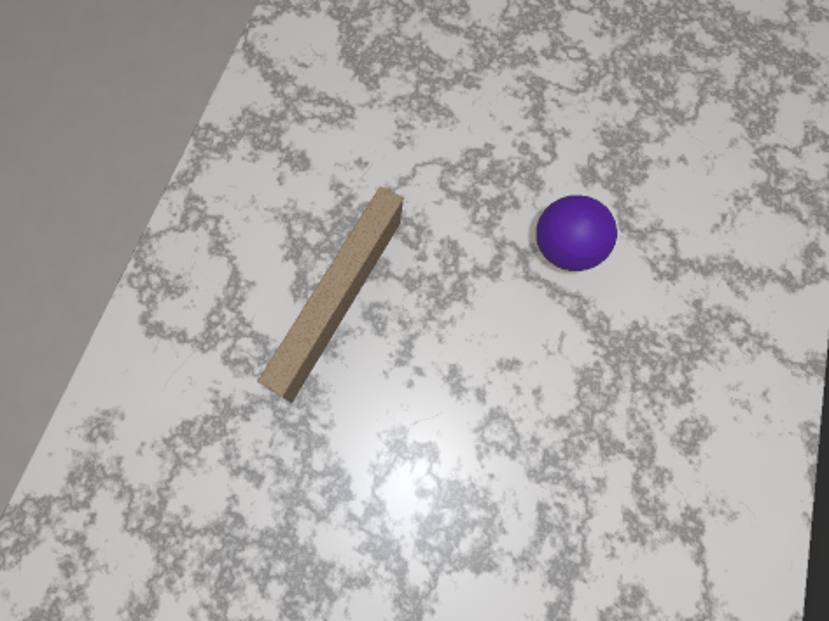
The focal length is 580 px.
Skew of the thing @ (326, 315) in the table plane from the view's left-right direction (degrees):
61°
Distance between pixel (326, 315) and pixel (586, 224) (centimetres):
19.1 cm
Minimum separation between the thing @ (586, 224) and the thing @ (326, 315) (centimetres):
10.2 cm
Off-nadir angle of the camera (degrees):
14°
